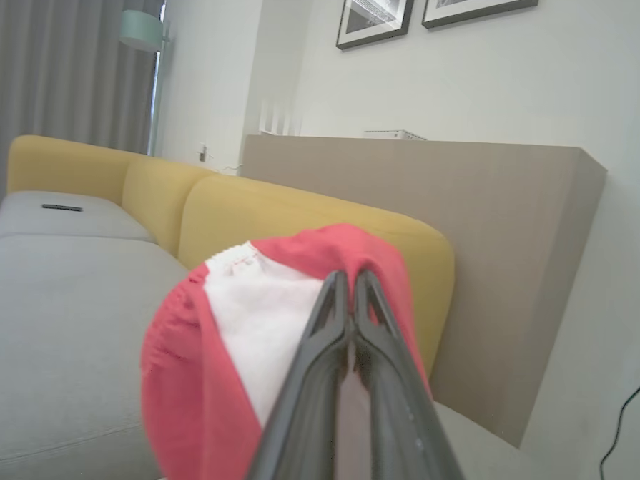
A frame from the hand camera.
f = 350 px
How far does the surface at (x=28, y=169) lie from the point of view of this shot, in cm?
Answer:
Approximately 224.0 cm
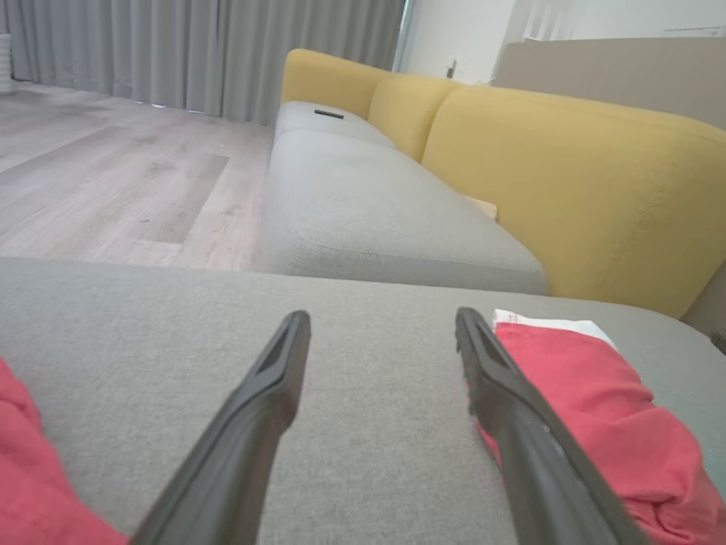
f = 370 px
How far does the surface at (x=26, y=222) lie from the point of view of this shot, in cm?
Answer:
Approximately 110.9 cm
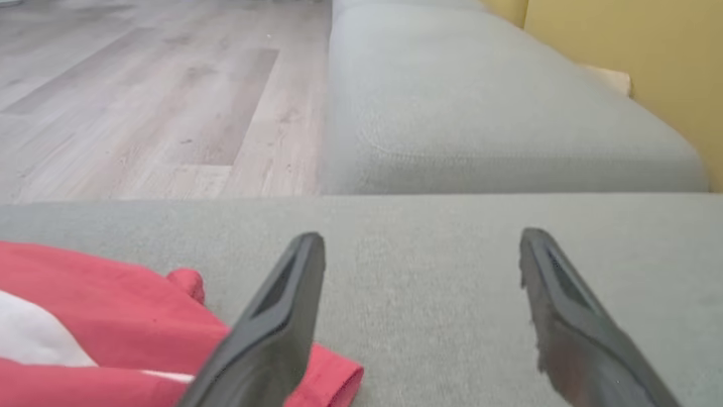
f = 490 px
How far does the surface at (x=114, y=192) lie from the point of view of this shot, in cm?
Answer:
Approximately 117.7 cm
